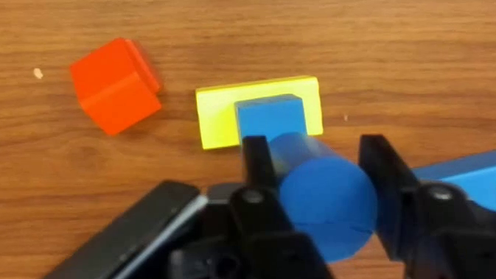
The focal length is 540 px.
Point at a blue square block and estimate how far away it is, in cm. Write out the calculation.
Pixel: (270, 116)
Opposite edges: (237, 123), (303, 113)
Apparent span = √((303 - 237)² + (123 - 113)²) = 67 px
Real span ≈ 3.0 cm
Depth = focal length × real span / apparent span = 540 × 3.0 / 67 = 24.2 cm
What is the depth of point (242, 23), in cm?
29.8
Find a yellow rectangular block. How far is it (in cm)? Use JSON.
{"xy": [218, 98], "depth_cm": 27.2}
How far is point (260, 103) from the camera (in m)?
0.247
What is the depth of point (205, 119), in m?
0.273
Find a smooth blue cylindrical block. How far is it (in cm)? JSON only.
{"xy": [326, 188], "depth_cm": 15.3}
